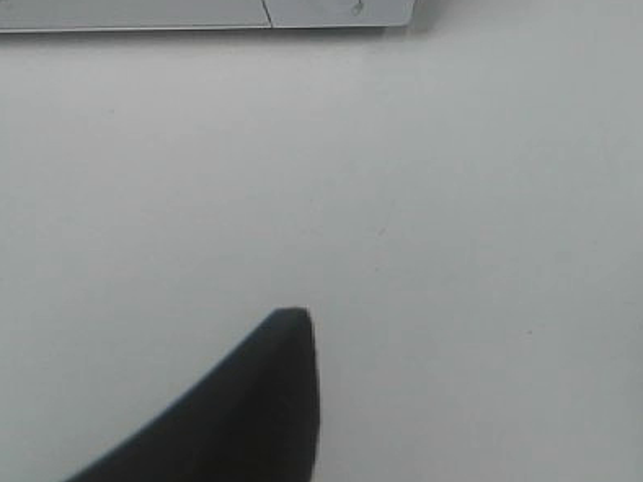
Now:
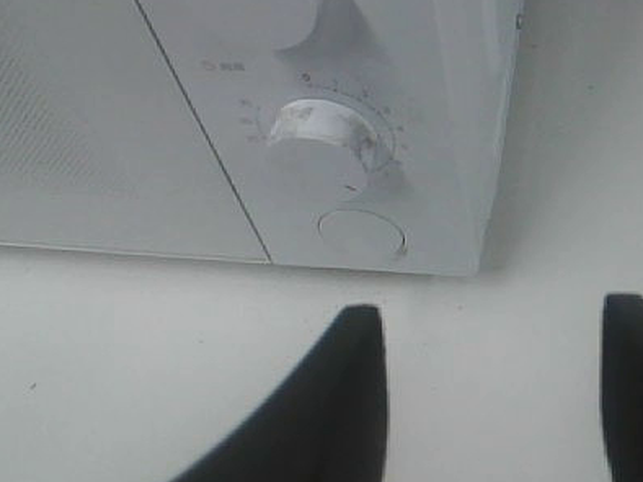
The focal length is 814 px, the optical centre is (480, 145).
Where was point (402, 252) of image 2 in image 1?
[359, 7]
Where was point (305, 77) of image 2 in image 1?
out of view
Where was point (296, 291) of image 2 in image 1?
[289, 52]
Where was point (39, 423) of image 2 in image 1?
[122, 128]
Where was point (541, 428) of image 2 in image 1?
[456, 109]
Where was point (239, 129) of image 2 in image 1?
out of view
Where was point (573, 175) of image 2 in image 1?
out of view
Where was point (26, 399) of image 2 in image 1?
[110, 116]
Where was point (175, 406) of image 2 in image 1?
[213, 113]
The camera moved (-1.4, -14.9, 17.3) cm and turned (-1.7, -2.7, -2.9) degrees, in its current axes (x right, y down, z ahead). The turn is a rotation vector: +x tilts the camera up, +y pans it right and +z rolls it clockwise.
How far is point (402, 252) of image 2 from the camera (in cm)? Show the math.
Same point in image 1: (359, 7)
Lens distortion: small
Without the rotation = (359, 7) rotated by (1.7, 2.7, 2.9) degrees = (405, -22)
Shift in y = -22 - 252 = -274 px
Pixels from centre = -22 - 145 = -167 px
Depth = (focal length * move down - pixels from centre * move ahead) / shift = (814 * (-14.9) - (-167) * 17.3) / (-274) = (-12128.6 - (-2889.1)) / (-274) = -9239.5 / (-274) = 33.7 cm
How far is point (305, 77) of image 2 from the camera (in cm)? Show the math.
Same point in image 1: out of view, so can't triangulate
Depth: about 26.0 cm
